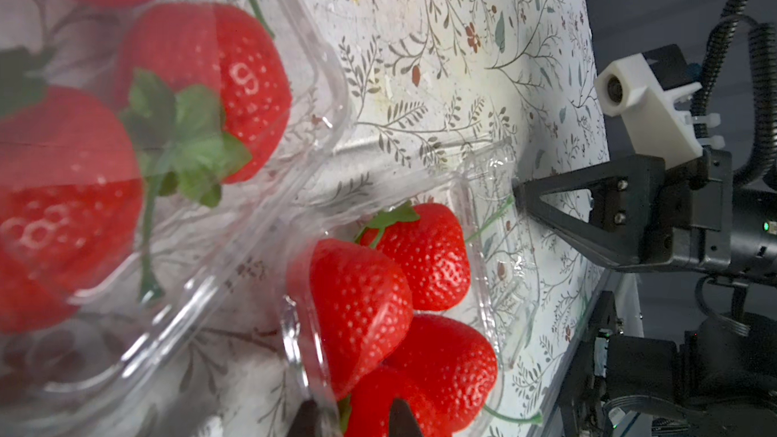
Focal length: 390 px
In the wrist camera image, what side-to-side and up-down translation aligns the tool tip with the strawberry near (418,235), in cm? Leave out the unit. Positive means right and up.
2.3, 1.7

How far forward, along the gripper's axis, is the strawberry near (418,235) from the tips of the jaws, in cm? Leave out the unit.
5.3

